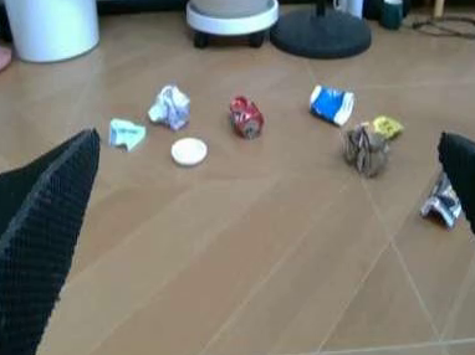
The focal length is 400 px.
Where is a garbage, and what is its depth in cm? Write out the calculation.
Pixel: (243, 117)
Opposite edges: (239, 95), (253, 138)
Apparent span = √((253 - 239)² + (138 - 95)²) = 45 px
True span ≈ 12.6 cm
Distance from the camera = focal length × true span / apparent span = 400 × 12.6 / 45 = 112.0 cm
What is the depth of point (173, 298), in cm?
72.8
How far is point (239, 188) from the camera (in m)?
0.96
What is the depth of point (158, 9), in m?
2.04
